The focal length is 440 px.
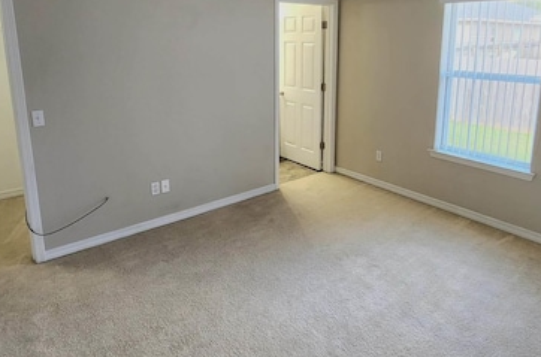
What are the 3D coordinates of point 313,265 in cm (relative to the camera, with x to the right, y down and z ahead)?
(33, 65, 337)

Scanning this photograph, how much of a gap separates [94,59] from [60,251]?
152 cm

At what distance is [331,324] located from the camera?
8.80 feet

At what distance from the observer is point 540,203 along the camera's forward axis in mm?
3582

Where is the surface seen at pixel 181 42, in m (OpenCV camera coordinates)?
(-0.76, -1.18, 3.84)

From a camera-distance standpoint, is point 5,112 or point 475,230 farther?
point 5,112

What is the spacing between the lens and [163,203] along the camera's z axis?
4114 millimetres

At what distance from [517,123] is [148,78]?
3.12 meters

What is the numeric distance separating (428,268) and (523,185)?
1203mm

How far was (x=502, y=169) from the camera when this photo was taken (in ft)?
12.4

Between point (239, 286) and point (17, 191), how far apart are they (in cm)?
314

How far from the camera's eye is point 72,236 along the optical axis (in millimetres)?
3632

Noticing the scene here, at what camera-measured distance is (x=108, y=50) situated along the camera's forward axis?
137 inches

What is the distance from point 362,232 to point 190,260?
1.49 metres

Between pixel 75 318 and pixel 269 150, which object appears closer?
pixel 75 318

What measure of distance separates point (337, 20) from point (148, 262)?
3.33 m

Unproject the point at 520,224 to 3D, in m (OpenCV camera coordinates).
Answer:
(2.17, 0.40, 3.76)

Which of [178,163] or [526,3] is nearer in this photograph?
[526,3]

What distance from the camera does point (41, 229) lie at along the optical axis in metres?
3.45

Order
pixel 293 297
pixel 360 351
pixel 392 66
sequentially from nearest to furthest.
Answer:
pixel 360 351
pixel 293 297
pixel 392 66

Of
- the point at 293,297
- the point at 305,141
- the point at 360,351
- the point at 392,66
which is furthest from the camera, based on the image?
the point at 305,141

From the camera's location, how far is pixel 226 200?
15.0 ft

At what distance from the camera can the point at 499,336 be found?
253cm
